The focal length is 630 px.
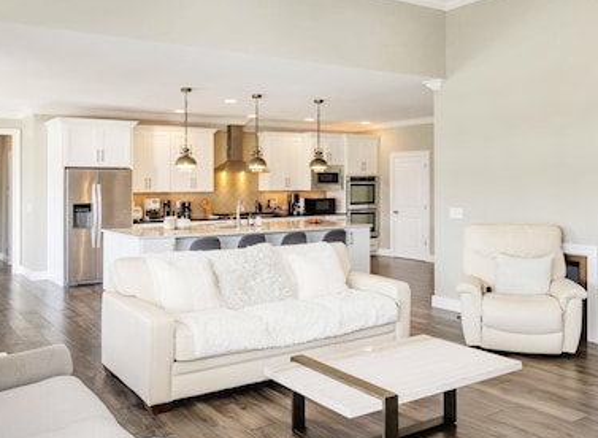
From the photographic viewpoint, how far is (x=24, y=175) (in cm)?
1075

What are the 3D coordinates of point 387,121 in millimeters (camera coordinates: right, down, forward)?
(1683, -1823, 11803)

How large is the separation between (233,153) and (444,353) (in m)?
8.34

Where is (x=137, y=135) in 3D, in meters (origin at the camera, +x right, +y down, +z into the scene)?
(-2.57, -1.32, 10.59)

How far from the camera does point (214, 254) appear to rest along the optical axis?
15.8 feet

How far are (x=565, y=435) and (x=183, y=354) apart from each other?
234 cm

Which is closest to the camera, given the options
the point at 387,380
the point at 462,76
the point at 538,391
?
the point at 387,380

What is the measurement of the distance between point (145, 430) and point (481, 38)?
488 centimetres

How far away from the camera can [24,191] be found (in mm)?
10757

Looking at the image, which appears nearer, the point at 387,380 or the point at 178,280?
the point at 387,380

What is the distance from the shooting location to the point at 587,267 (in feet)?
17.4

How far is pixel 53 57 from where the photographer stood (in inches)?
230

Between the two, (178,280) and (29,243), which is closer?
(178,280)

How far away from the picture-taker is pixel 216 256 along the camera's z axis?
15.7ft

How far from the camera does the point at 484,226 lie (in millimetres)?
5805

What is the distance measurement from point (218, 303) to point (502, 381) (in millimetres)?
2109

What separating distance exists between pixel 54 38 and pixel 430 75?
3587 millimetres

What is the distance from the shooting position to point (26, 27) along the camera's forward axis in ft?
15.5

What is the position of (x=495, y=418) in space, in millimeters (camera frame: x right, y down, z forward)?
(1180, 1197, 3593)

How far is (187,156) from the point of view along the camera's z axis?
8.30 m

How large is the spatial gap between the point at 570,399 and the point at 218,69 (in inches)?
170

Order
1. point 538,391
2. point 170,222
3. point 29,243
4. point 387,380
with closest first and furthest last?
1. point 387,380
2. point 538,391
3. point 170,222
4. point 29,243

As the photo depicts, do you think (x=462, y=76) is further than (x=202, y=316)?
Yes
